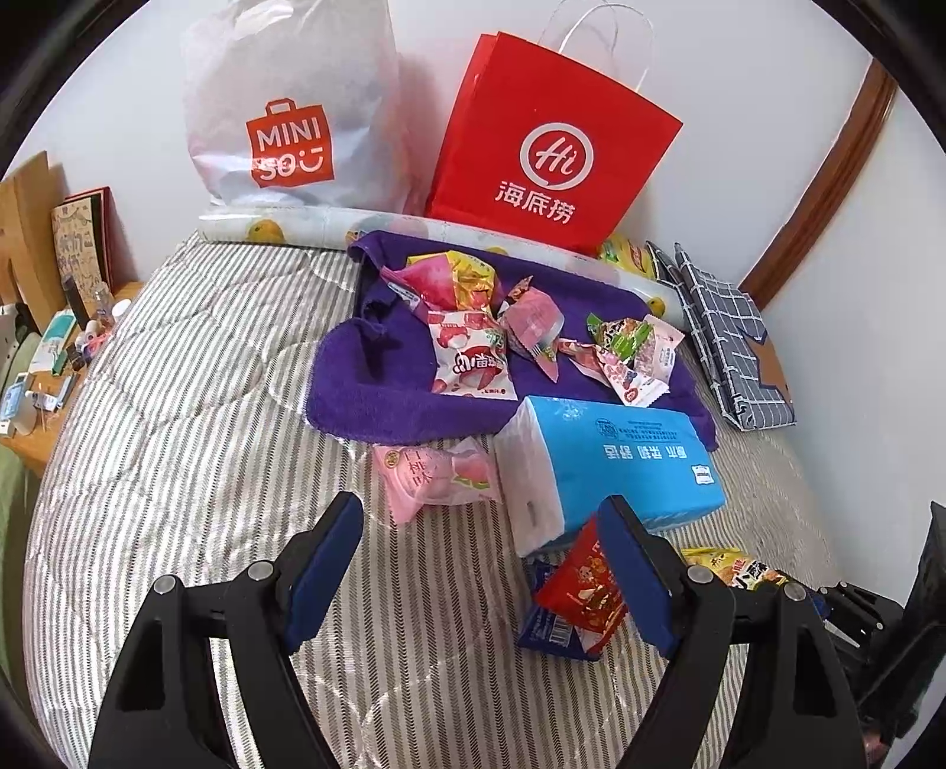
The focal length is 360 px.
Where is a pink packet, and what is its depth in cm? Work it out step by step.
Position in the image: (429, 474)
Edges: (384, 486), (493, 459)
Size in pixels = sqrt((493 - 384)^2 + (486 - 459)^2) = 112 px
Actual size: about 6.6 cm
Depth = focal length * actual size / size in pixels = 360 * 6.6 / 112 = 21.2 cm
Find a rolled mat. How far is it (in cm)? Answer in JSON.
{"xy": [284, 228], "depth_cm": 29.6}
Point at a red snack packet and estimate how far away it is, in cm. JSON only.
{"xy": [583, 592], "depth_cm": 15.3}
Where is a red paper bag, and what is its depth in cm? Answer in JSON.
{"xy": [550, 148], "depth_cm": 32.5}
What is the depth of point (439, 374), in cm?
26.6
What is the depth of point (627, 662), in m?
0.179
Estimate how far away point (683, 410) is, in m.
0.337
